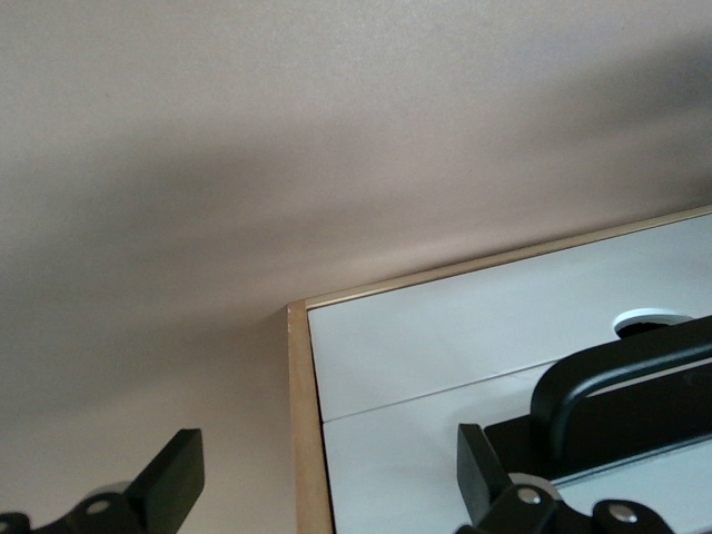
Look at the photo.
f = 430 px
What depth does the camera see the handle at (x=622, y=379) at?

5.6 in.

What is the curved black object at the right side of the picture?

It looks like a black handle.

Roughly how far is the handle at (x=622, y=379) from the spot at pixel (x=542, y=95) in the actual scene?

7.1 in.

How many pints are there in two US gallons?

16 pints

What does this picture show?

It shows a close, tilted view of a white panel with a wood-coloured edge against a plain pale surface, with a curved black handle-like object on the right and black gripper fingers at the bottom.

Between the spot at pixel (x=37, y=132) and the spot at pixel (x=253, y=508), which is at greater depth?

The spot at pixel (x=253, y=508).

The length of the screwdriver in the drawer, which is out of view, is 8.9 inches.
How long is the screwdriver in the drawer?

8.9 inches

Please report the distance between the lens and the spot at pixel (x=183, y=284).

10.3 in.

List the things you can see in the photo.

A white panel with a wooden edge, a black handle, a round hole with a pale rim, black gripper fingers and a plain pale surface.

